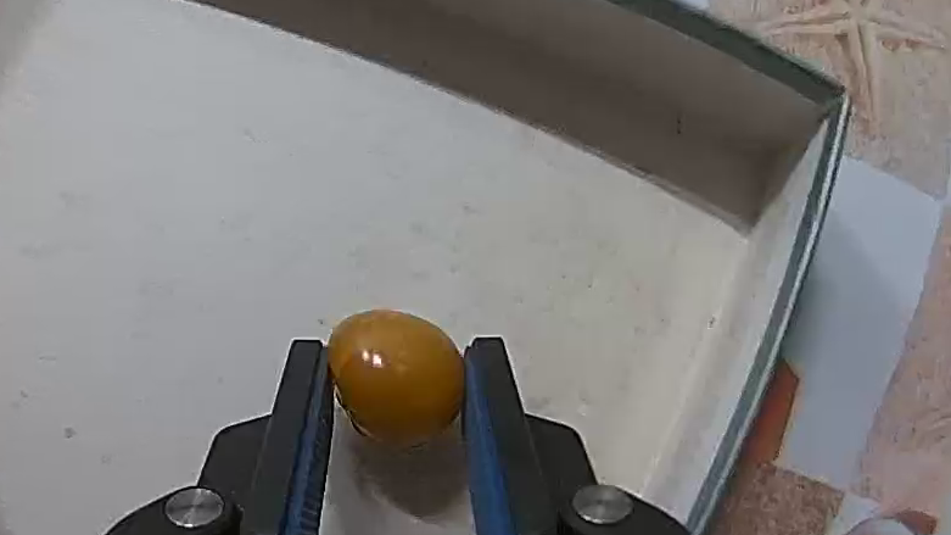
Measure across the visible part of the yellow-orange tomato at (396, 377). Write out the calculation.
Physical span ≈ 2.1 cm
Edge pixels: (396, 311), (396, 444)
Span in the image = 444 - 311 = 133 px
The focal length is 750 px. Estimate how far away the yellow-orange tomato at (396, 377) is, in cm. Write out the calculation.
Depth = focal length · physical span / span in the image = 750 · 2.1 / 133 = 11.8 cm
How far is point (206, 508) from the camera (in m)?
0.076
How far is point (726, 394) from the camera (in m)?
0.107
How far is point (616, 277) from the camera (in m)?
0.136
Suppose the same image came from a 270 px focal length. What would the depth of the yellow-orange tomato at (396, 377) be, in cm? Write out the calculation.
Depth = focal length · physical span / span in the image = 270 · 2.1 / 133 = 4.3 cm
